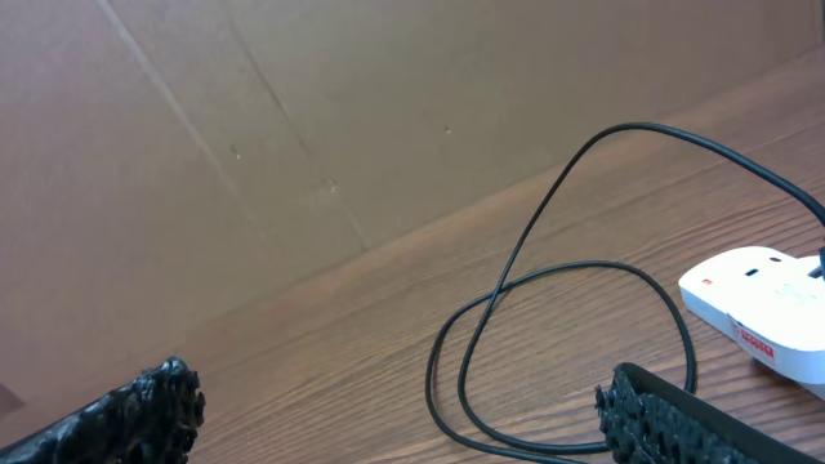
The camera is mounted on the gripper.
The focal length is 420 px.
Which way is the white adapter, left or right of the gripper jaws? right
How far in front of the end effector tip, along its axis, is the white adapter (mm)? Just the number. 95
